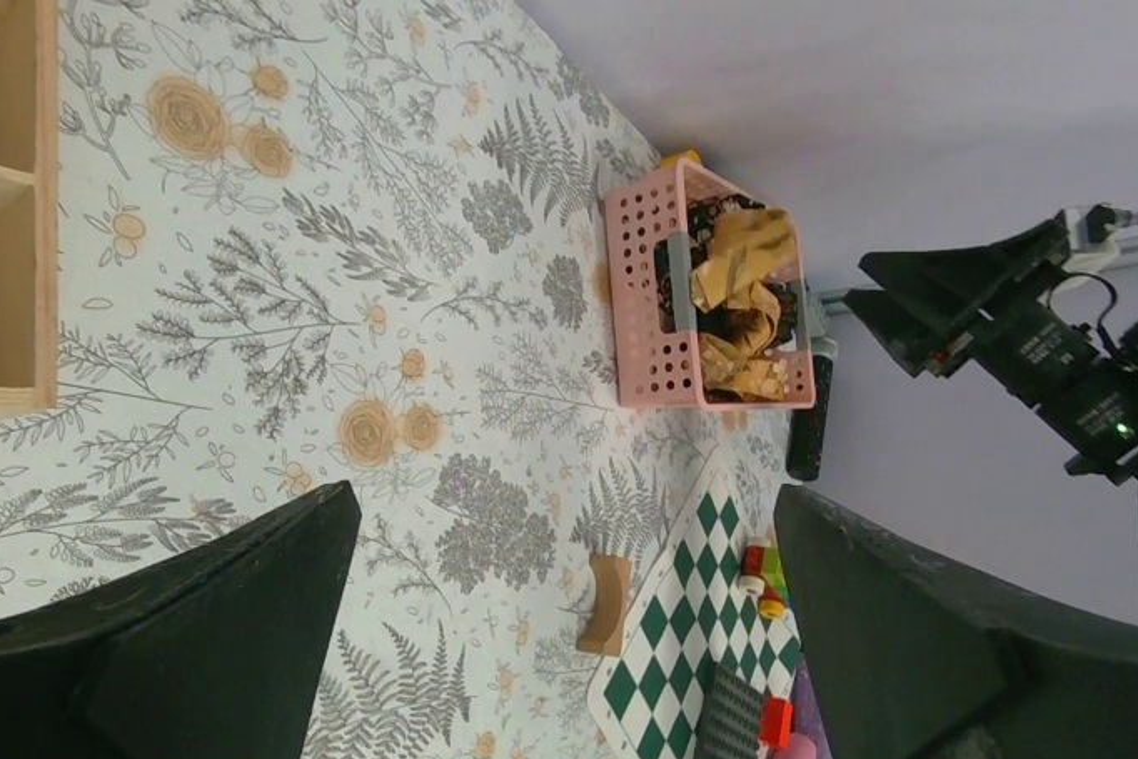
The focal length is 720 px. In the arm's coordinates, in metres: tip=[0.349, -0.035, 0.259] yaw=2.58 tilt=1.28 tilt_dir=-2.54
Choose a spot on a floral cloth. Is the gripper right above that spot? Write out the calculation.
Floral cloth: at (344, 159)
Going straight down, the gripper lands at: (87, 523)
Gap right in the picture: about 0.105 m
Gap up in the picture: about 0.214 m
Picture right, in the arm's axes = (cos(yaw), sin(yaw)) = (cos(2.58), sin(2.58)) = (-0.846, 0.533)
Picture up, in the arm's axes = (-sin(yaw), cos(yaw)) = (-0.533, -0.846)
Move = gap right * picture right + gap up * picture up = 0.105 * (-0.846, 0.533) + 0.214 * (-0.533, -0.846) = (-0.203, -0.125) m
Goal = tip + move = (0.349, -0.035) + (-0.203, -0.125) = (0.146, -0.160) m
Length of the move = sqrt((-0.203)^2 + (-0.125)^2) = 0.238 m
Lined up (within 0.02 m)? 0.238 >= 0.02, so no
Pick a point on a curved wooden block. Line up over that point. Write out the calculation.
Curved wooden block: at (599, 641)
Going straight down, the gripper lands at: (87, 523)
Gap right in the picture: about 0.358 m
Gap up in the picture: about -0.077 m
Picture right, in the arm's axes = (cos(yaw), sin(yaw)) = (cos(2.58), sin(2.58)) = (-0.846, 0.533)
Picture up, in the arm's axes = (-sin(yaw), cos(yaw)) = (-0.533, -0.846)
Move = gap right * picture right + gap up * picture up = 0.358 * (-0.846, 0.533) + (-0.077) * (-0.533, -0.846) = (-0.262, 0.256) m
Goal = tip + move = (0.349, -0.035) + (-0.262, 0.256) = (0.087, 0.221) m
Length of the move = sqrt((-0.262)^2 + 0.256^2) = 0.366 m
Already lined up (within 0.02 m)? 0.366 >= 0.02, so no
